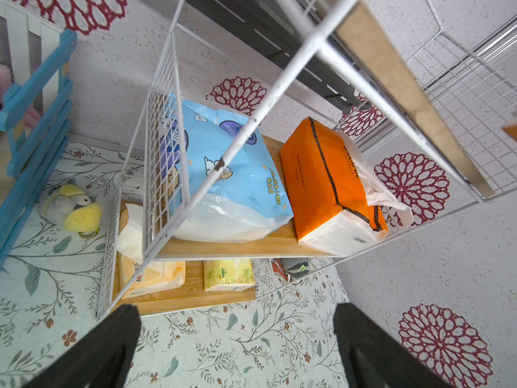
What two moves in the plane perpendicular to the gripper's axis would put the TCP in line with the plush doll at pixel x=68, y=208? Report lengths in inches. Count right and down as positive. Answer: -10.0, 3.0
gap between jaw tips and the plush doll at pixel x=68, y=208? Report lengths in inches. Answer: 13.4
